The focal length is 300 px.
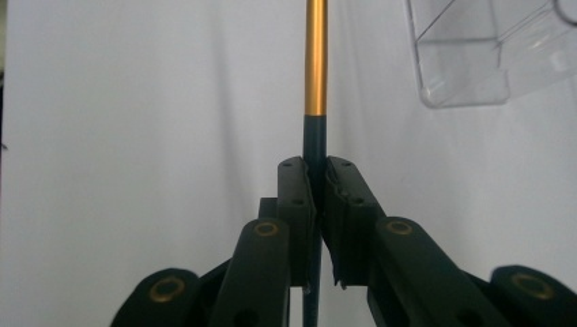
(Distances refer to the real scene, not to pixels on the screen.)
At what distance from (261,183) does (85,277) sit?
0.107m

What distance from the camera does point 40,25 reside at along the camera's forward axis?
6.84 inches

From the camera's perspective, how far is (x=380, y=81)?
183 millimetres

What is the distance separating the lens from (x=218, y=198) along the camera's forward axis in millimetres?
167

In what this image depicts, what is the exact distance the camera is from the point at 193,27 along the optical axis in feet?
0.590

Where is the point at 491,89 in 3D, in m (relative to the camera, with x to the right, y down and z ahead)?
(0.115, -0.042, 0.166)

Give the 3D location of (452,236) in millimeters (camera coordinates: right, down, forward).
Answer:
(97, 43, 173)

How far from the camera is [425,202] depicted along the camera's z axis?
175 millimetres

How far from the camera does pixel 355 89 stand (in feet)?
0.596

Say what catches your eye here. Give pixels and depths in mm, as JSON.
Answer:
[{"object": "thin black-and-gold makeup brush", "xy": [315, 82], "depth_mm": 89}]

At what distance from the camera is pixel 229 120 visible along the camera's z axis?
17.3 centimetres

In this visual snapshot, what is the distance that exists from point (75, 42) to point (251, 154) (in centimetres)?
12.4

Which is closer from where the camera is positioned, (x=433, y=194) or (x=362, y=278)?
(x=362, y=278)

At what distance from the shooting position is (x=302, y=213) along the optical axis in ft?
0.232

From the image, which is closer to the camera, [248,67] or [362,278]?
[362,278]

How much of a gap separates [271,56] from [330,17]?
4.6cm

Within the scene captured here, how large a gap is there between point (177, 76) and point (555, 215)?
24.4cm
